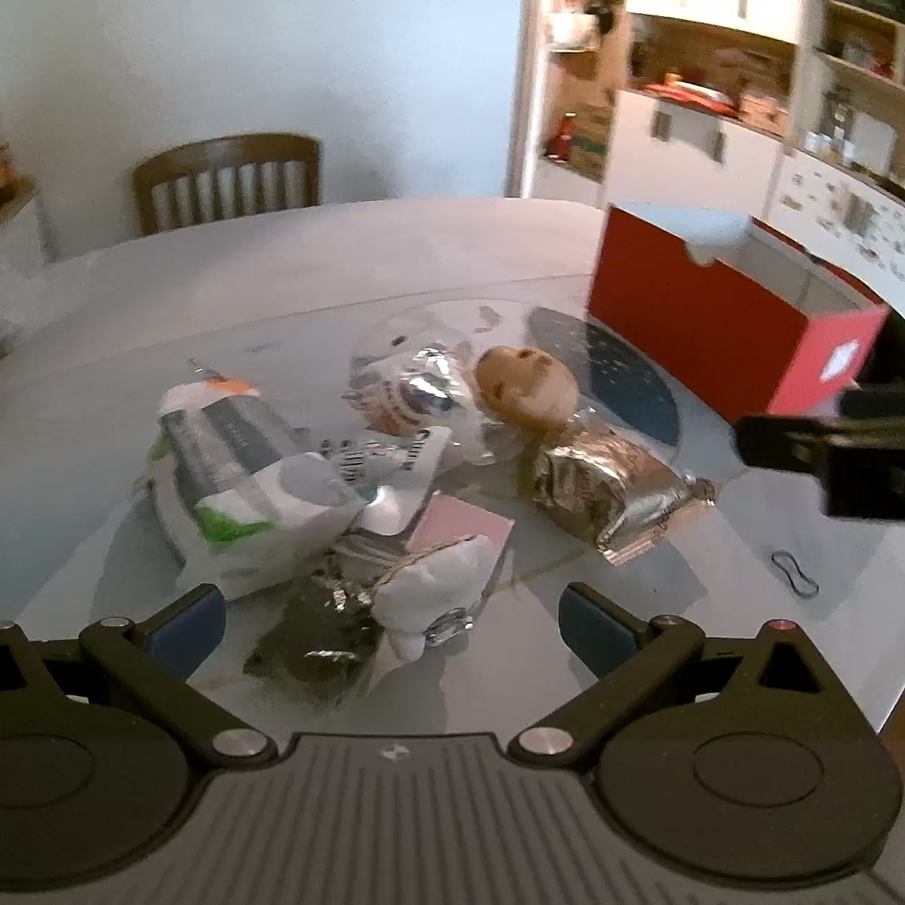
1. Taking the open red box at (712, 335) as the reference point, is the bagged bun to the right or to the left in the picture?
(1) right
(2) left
(2) left
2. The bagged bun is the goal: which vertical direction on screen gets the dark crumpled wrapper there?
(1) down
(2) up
(2) up
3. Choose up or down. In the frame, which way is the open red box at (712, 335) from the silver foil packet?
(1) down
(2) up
(2) up
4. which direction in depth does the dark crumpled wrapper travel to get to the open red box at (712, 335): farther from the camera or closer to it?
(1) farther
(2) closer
(1) farther
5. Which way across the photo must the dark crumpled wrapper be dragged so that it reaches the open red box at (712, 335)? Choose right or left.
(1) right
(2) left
(1) right
